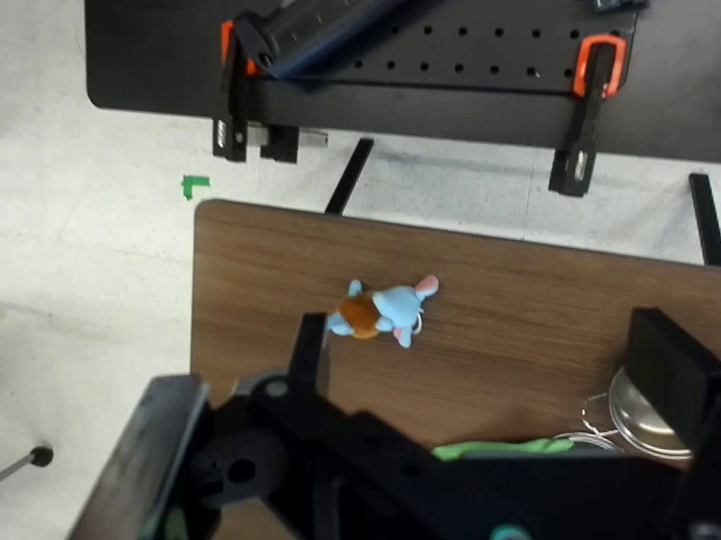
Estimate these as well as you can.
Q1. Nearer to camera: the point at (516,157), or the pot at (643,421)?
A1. The pot at (643,421) is nearer the lens.

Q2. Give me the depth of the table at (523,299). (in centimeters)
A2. 49.6 cm or so.

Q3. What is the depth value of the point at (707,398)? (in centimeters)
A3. About 12.0 cm from the camera.

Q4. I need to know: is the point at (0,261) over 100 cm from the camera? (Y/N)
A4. Y.

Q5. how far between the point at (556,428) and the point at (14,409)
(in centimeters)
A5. Somewhere around 180.3 cm.

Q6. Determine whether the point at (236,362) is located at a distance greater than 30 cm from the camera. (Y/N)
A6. Y.

